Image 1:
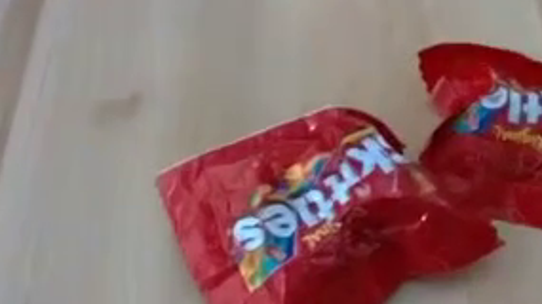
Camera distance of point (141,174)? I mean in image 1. 0.192 m
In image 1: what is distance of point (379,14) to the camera 0.228 m
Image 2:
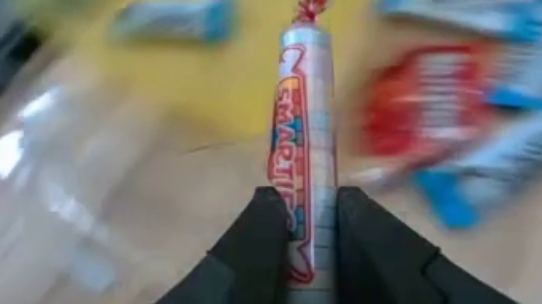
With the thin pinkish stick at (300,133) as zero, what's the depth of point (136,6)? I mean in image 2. 0.257 m
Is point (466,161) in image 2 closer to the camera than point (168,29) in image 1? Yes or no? no
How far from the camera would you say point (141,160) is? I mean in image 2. 0.324 m
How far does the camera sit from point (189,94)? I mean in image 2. 0.341 m
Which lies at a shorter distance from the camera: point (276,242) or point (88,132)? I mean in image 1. point (276,242)
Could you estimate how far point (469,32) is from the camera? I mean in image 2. 0.319 m
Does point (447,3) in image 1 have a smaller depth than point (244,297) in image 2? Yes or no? no
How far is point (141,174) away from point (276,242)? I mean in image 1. 0.053 m
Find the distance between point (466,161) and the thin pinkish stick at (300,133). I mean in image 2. 0.193 m
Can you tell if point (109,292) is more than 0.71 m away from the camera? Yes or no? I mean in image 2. no
